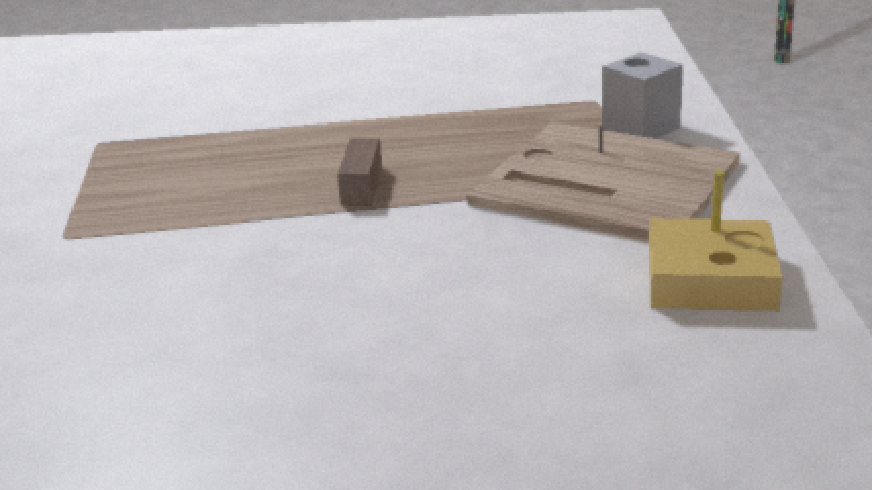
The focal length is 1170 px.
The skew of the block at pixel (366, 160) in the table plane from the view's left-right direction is 86°.
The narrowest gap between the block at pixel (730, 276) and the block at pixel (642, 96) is 24.4 cm.
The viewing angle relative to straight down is 62°.
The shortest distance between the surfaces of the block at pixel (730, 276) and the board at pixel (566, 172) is 0.9 cm.
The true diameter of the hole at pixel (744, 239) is 3.4 cm.
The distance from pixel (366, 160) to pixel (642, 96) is 30.5 cm.
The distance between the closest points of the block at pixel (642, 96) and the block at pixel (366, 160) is 25.5 cm.
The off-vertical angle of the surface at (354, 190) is 0°.
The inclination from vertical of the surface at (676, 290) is 0°.
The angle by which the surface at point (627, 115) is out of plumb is 0°.
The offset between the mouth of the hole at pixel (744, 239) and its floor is 0.3 cm.
